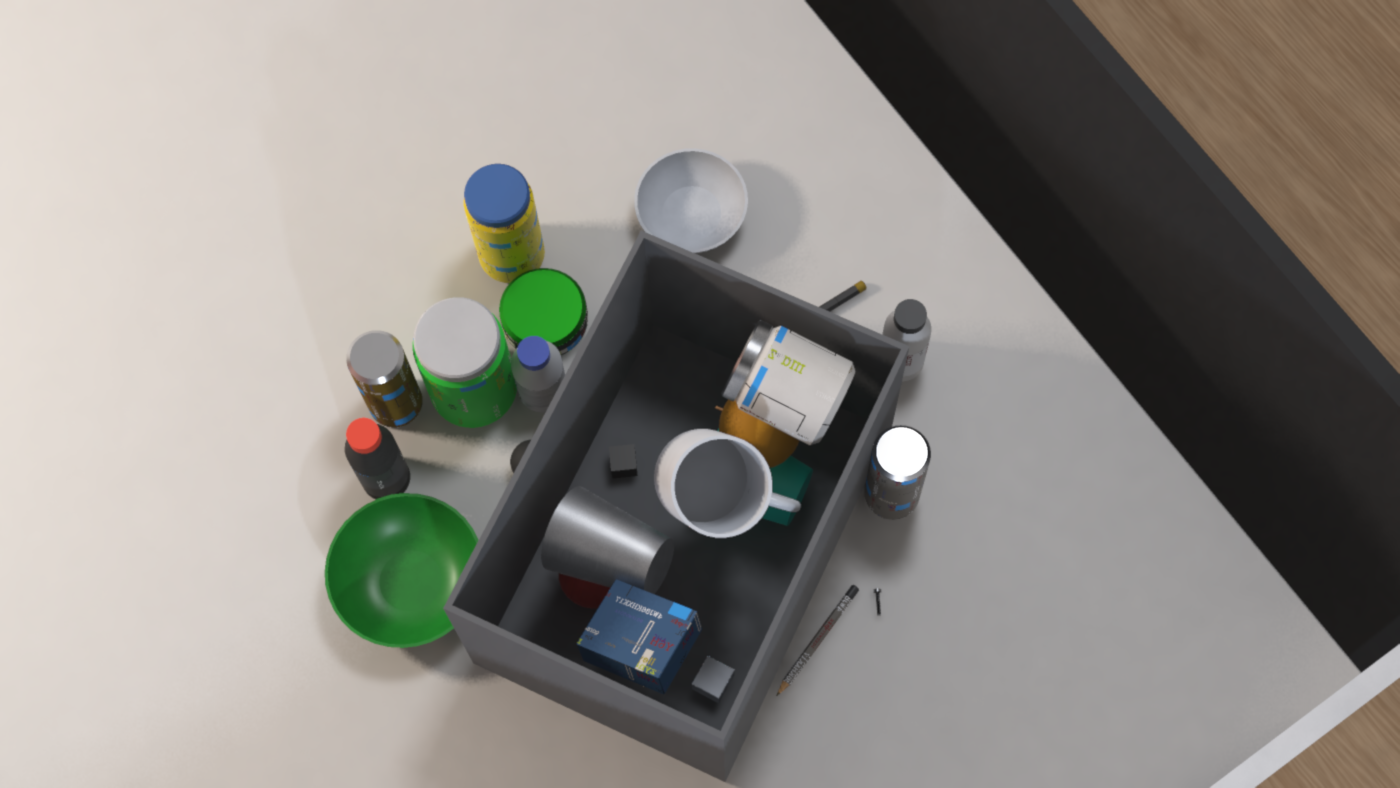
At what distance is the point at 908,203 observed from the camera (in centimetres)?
217.4

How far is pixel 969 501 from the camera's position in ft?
6.797

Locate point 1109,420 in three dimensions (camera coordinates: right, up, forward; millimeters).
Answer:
(395, -26, 2096)

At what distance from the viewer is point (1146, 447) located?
6.846ft

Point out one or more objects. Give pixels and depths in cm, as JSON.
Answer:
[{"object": "box", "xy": [639, 636], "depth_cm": 187.8}, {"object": "mug", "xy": [716, 483], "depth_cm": 194.4}]

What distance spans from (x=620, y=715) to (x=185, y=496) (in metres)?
0.495

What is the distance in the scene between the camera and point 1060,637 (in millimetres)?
2027

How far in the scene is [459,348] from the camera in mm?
1979

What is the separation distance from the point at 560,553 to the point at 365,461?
20.6 centimetres

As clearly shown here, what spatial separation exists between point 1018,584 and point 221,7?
101.1cm

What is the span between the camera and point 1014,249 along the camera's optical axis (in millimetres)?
2454

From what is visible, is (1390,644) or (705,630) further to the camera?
(1390,644)

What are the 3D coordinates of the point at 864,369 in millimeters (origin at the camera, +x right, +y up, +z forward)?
(150, 22, 1977)

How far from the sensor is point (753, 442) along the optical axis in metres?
1.943

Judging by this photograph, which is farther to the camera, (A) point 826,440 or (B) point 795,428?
(A) point 826,440

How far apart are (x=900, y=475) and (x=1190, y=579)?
31.7 cm

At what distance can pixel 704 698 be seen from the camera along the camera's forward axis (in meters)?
2.011

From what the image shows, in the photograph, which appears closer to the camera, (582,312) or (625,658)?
(625,658)
